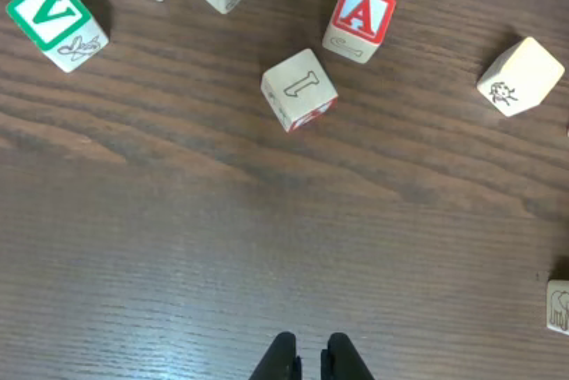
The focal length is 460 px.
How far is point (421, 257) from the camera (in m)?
0.27
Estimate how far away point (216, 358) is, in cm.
25.3
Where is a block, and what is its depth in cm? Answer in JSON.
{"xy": [48, 11], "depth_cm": 22.1}
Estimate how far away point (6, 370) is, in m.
0.24
